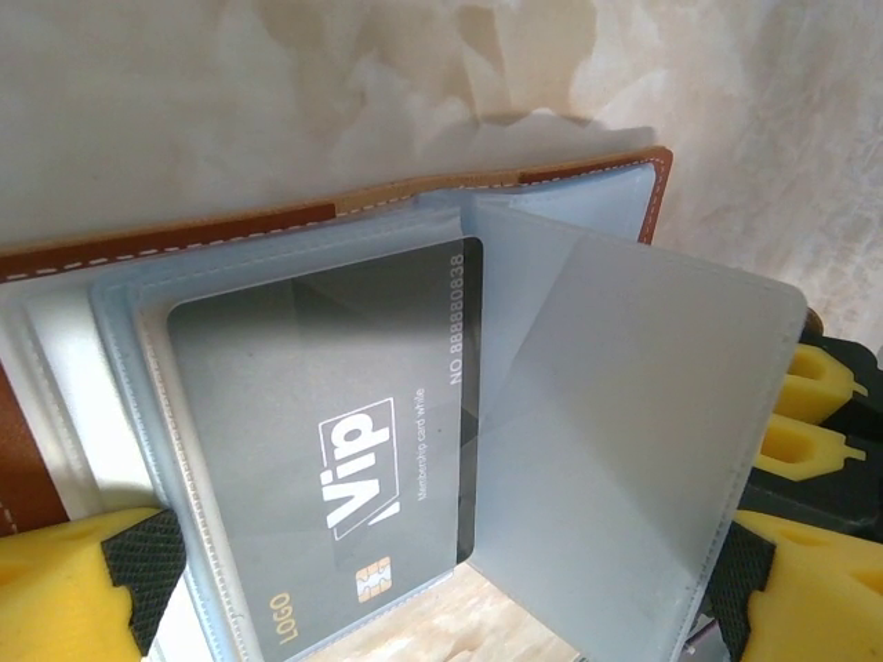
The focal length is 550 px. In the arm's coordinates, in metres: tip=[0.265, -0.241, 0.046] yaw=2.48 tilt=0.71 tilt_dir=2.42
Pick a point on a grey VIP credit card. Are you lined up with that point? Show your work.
Grey VIP credit card: at (318, 414)
Spot straight below the gripper: (371, 473)
Error right in the image ≈ -0.009 m
Error up in the image ≈ 0.017 m
Image right, in the arm's axes = (cos(yaw), sin(yaw)) = (cos(2.48), sin(2.48)) = (-0.789, 0.614)
Image up, in the arm's axes = (-sin(yaw), cos(yaw)) = (-0.614, -0.789)
Move = error right × image right + error up × image up = -0.009 × (-0.789, 0.614) + 0.017 × (-0.614, -0.789) = (-0.003, -0.019) m
Goal = tip + move = (0.265, -0.241) + (-0.003, -0.019) = (0.262, -0.260) m
Distance to move = √((-0.003)² + (-0.019)²) = 0.019 m
Lined up (within 0.02 m)? 0.019 < 0.02, so yes
